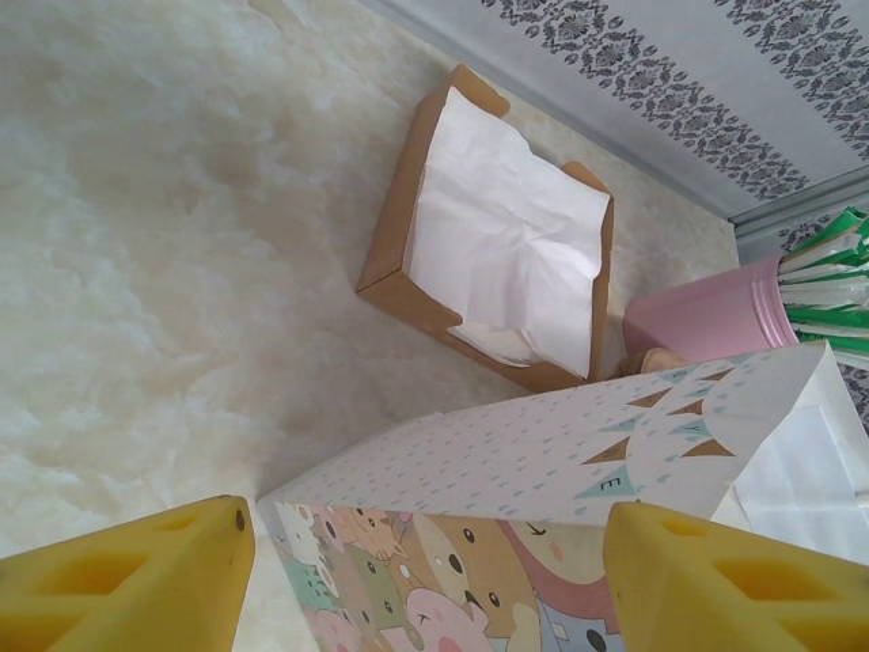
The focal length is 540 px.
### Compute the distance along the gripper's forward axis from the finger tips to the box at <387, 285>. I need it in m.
0.27 meters

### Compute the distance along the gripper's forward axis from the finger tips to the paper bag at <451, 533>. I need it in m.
0.06 meters

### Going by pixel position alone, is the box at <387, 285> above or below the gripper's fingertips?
above

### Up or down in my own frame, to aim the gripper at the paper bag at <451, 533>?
down

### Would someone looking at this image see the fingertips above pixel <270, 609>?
yes

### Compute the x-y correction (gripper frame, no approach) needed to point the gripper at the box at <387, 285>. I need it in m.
left 0.03 meters, then down 0.06 meters

